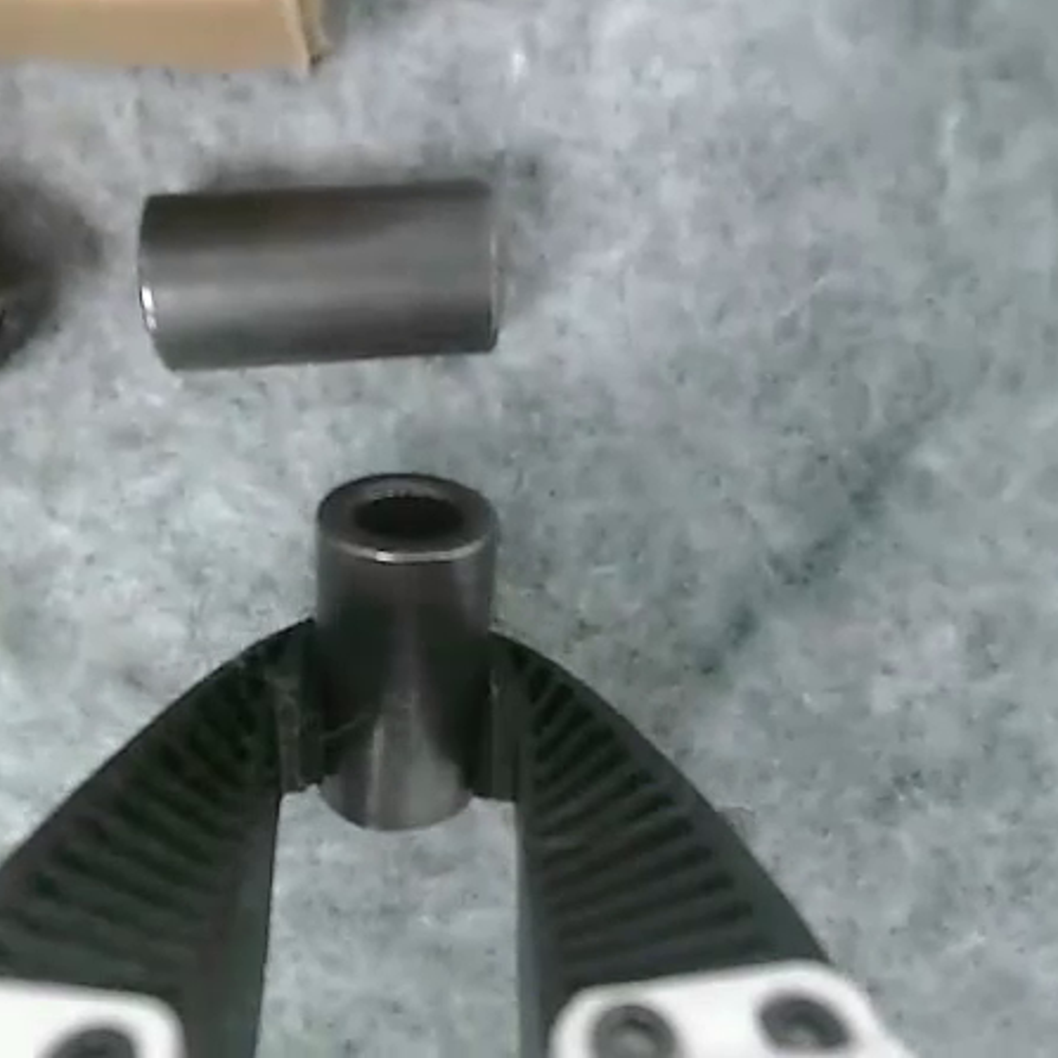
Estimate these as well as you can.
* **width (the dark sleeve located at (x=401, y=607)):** 0.7 in
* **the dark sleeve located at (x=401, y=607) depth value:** 4.1 in
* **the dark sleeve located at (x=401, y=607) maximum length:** 1.5 in
